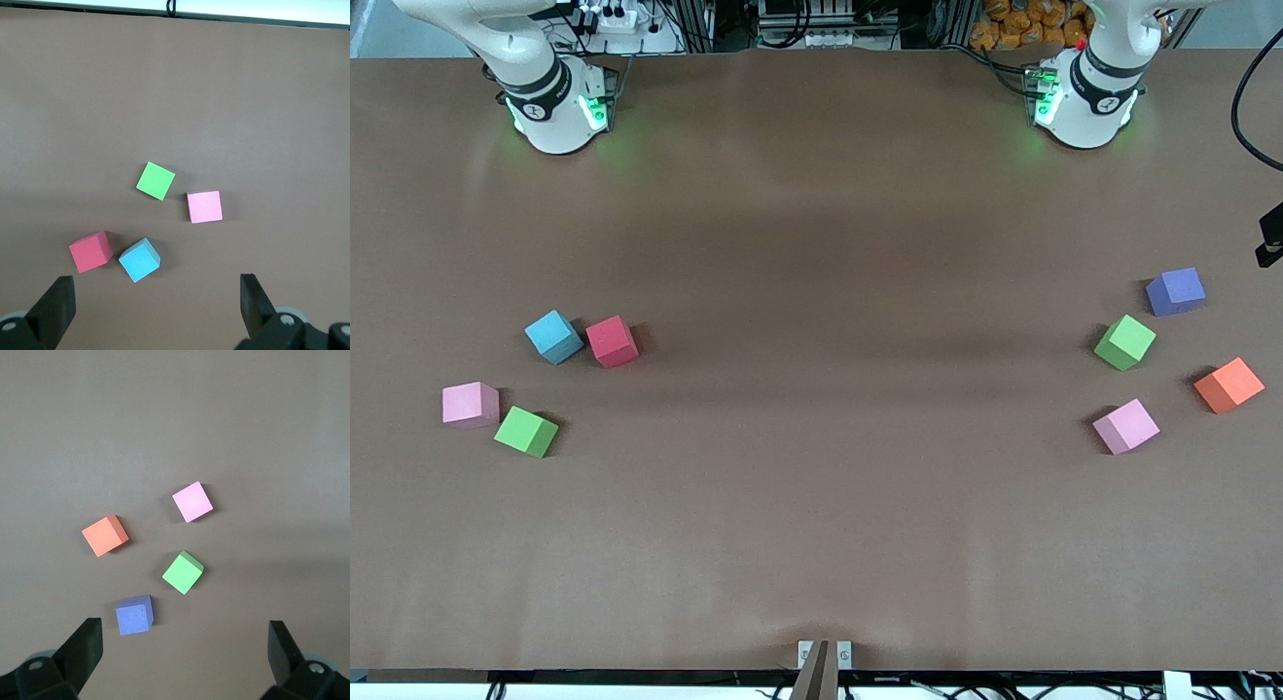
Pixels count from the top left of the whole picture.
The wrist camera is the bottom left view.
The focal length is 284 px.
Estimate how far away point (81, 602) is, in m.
0.65
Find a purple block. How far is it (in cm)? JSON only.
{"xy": [133, 615], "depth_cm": 58.7}
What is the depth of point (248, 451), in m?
0.61
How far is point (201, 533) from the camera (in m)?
0.63
